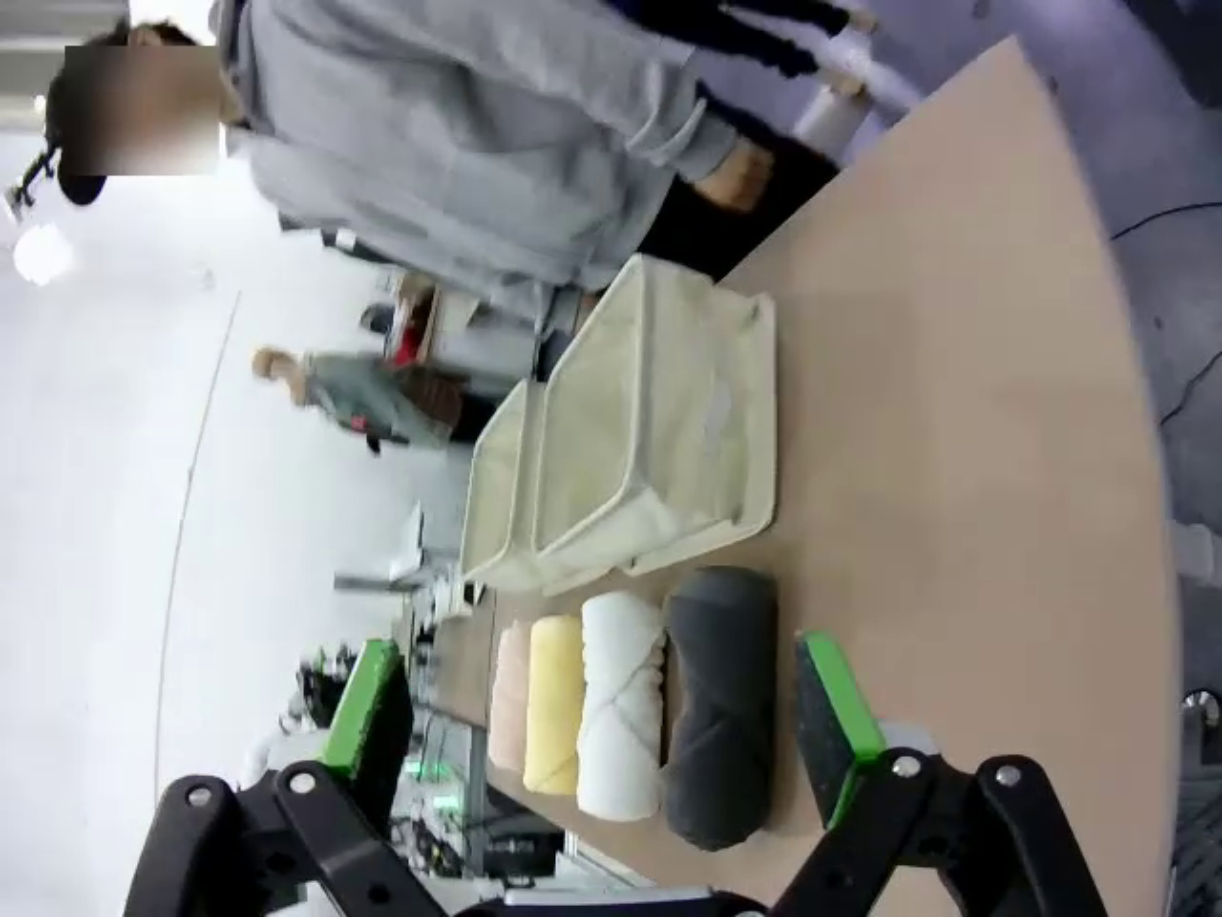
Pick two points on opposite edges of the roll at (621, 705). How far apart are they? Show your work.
Physical size ≈ 7.1 cm
Endpoints: (585, 705), (661, 707)
Apparent size = √((661 - 585)² + (707 - 705)²) = 76 px
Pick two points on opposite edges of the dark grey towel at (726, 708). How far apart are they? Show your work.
Physical size ≈ 6.7 cm
Endpoints: (684, 707), (774, 710)
Apparent size = √((774 - 684)² + (710 - 707)²) = 90 px
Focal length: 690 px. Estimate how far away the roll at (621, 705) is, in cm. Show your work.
Distance = focal length · physical size / apparent size = 690 · 7.1 / 76 = 64.5 cm
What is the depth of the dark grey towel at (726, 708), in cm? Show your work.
Distance = focal length · physical size / apparent size = 690 · 6.7 / 90 = 51.4 cm
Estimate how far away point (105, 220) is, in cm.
478.1
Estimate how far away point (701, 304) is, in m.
0.572
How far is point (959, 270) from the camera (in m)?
0.401
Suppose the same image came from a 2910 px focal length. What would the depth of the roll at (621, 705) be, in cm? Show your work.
Distance = focal length · physical size / apparent size = 2910 · 7.1 / 76 = 271.9 cm
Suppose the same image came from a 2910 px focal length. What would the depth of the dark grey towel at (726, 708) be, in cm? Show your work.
Distance = focal length · physical size / apparent size = 2910 · 6.7 / 90 = 216.6 cm
